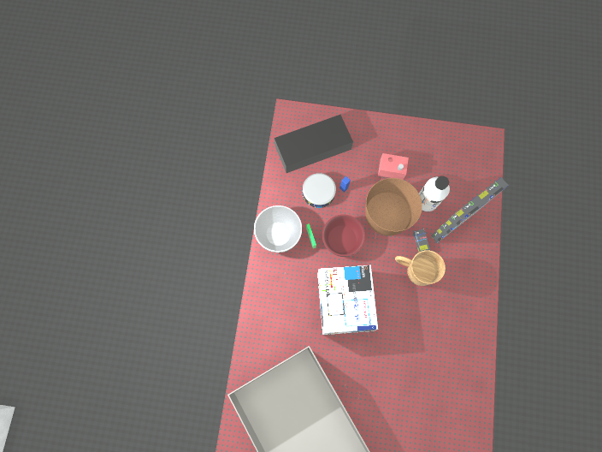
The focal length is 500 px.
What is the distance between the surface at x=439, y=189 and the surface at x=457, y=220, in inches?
around 4.4 in
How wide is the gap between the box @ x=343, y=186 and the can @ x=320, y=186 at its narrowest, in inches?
around 0.5 in
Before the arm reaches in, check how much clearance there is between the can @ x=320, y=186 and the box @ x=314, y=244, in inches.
around 2.1 in
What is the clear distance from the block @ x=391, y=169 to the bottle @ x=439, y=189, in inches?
around 2.1 in
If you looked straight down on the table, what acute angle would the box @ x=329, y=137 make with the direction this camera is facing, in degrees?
around 65°
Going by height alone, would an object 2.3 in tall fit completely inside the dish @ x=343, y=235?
no
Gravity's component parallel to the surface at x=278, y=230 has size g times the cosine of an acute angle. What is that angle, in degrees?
around 90°
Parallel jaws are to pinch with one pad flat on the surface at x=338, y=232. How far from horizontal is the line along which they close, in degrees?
around 89°
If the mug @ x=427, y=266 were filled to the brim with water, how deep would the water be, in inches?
around 2.3 in
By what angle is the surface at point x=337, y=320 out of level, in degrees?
around 0°
